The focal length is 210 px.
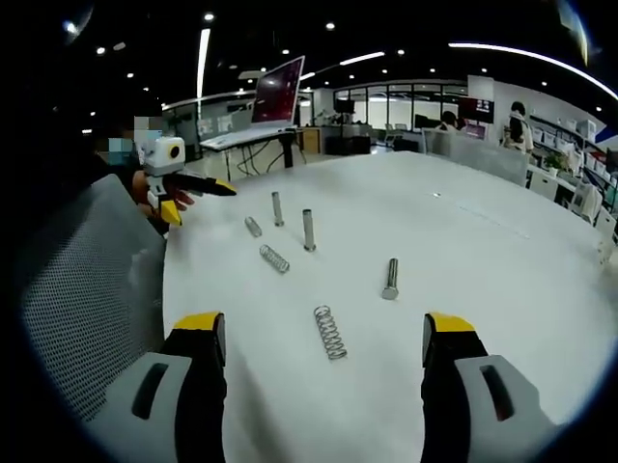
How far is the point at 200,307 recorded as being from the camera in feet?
0.633

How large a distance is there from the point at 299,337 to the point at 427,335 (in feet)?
0.387

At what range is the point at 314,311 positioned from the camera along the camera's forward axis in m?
0.193

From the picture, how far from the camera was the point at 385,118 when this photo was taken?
4793 mm

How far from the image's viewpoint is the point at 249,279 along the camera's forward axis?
0.235m

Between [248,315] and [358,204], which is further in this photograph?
[358,204]

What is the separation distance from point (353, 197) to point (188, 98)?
18.986 ft

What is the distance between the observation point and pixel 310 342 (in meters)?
0.161

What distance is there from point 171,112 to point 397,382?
615.0 cm

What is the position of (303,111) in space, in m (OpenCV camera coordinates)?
(-0.384, -3.363, 5.181)

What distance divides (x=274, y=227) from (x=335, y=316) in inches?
8.00

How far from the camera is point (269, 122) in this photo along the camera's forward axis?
66.7 cm

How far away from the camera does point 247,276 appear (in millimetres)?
240

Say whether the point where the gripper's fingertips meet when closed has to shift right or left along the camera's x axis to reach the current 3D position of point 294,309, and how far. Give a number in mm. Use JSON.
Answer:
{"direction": "left", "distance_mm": 27}

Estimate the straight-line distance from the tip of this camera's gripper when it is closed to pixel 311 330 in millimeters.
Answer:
58

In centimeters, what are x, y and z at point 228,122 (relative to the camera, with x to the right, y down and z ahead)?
(-235.5, -281.3, 455.9)

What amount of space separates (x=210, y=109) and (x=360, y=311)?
585.8 cm

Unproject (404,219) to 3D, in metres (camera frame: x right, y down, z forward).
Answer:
(0.160, -0.017, 0.353)

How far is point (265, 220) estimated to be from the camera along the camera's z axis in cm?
36.9

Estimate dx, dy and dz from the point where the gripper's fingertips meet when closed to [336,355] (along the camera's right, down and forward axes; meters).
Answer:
(0.012, 0.045, 0.023)

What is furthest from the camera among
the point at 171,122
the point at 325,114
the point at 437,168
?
the point at 325,114

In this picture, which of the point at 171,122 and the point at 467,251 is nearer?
the point at 467,251

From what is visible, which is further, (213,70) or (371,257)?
(213,70)

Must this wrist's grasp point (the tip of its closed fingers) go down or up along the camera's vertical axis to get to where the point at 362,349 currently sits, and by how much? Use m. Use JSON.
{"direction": "down", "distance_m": 0.042}

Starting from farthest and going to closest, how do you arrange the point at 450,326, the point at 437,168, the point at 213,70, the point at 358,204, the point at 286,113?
the point at 213,70 > the point at 437,168 > the point at 286,113 > the point at 358,204 > the point at 450,326

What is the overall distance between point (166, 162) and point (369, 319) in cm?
36.6

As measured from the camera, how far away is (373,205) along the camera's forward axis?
410 millimetres
